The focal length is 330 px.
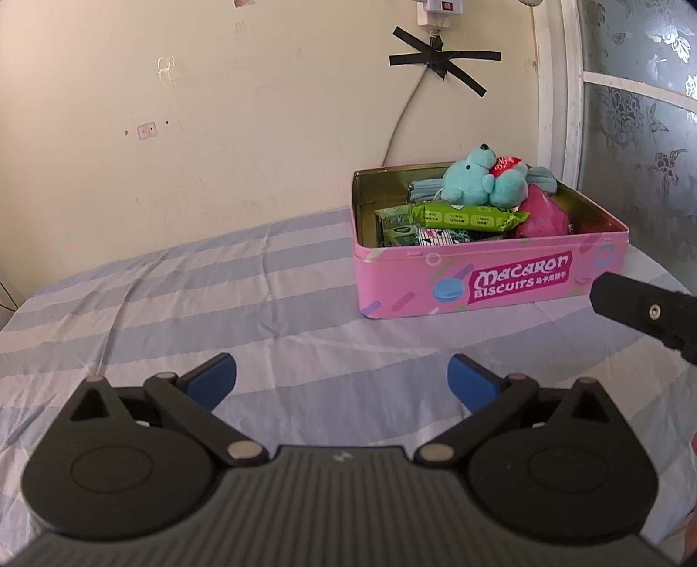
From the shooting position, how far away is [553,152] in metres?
0.544

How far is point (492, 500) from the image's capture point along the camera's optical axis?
0.143 feet

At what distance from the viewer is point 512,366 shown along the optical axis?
0.750ft

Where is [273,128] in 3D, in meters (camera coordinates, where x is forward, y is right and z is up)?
(0.474, -0.106, 0.246)

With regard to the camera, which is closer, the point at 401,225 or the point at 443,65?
the point at 401,225

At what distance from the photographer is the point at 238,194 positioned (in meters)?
0.521

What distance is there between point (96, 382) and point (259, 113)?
19.09 inches

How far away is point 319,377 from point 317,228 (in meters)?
0.292

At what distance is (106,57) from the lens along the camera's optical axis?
0.332 meters

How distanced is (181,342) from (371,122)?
0.437m

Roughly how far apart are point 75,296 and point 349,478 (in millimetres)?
594

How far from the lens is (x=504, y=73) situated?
1.563 feet

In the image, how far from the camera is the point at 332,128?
493 mm

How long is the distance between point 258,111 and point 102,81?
29.2cm

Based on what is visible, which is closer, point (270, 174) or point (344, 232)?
point (344, 232)

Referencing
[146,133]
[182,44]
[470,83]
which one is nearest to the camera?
[182,44]

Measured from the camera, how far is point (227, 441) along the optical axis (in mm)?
63

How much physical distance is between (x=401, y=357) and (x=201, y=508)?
228 mm

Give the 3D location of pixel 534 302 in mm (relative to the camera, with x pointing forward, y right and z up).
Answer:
(283, 193, -20)

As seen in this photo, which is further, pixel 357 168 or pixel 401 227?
pixel 357 168

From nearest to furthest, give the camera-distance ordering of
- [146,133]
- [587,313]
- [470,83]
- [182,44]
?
[587,313] < [182,44] < [146,133] < [470,83]

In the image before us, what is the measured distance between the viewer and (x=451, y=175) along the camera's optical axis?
353mm

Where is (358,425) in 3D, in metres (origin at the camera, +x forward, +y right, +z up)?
(0.210, 0.013, -0.099)
